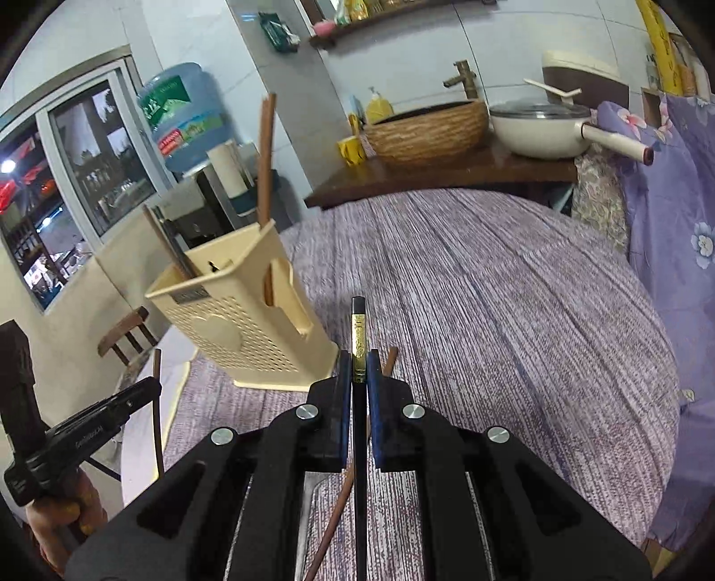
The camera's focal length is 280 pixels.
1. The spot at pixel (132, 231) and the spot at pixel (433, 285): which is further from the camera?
spot at pixel (132, 231)
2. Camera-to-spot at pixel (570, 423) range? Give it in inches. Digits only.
5.6
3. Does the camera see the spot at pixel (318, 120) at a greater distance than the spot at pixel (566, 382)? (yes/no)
yes
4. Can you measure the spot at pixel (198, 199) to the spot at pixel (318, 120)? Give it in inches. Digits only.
20.5
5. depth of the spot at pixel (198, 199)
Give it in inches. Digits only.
27.8
